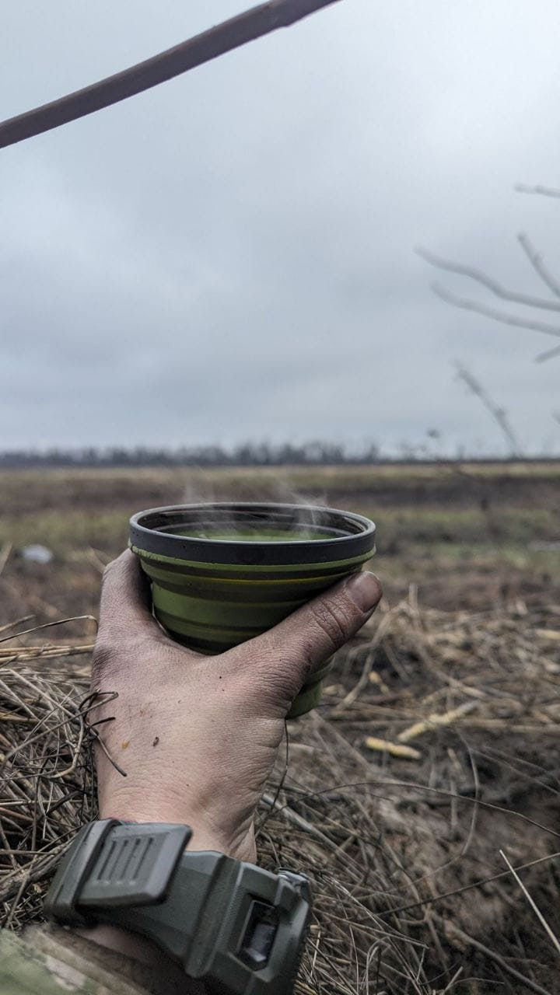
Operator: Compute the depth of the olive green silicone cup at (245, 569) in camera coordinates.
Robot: The camera is 30.3 cm from the olive green silicone cup at (245, 569).
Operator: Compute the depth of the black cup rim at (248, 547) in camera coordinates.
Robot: The camera is 29.9 cm from the black cup rim at (248, 547).
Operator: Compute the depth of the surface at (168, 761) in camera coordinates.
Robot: The camera is 29.5 cm from the surface at (168, 761).
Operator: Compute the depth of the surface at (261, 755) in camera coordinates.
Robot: The camera is 30.8 cm from the surface at (261, 755).
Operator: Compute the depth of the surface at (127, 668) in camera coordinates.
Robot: The camera is 33.1 cm from the surface at (127, 668).
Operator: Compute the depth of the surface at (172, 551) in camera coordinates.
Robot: The camera is 31.4 cm from the surface at (172, 551).
